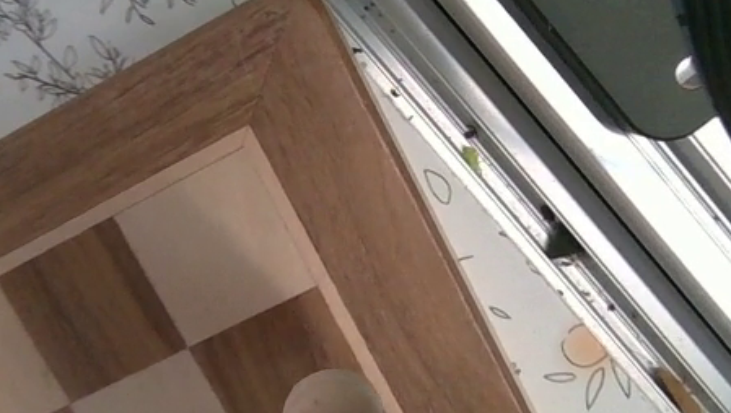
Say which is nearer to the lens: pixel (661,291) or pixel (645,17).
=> pixel (645,17)
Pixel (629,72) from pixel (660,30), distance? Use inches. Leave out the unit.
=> 0.4
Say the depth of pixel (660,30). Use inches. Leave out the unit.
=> 5.5
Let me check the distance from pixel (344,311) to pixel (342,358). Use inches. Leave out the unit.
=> 0.4
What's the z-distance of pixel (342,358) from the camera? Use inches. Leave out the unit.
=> 5.6
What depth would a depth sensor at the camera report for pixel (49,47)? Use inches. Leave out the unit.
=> 6.2
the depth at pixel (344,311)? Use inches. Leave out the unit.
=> 5.5
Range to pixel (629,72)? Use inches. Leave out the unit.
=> 5.6
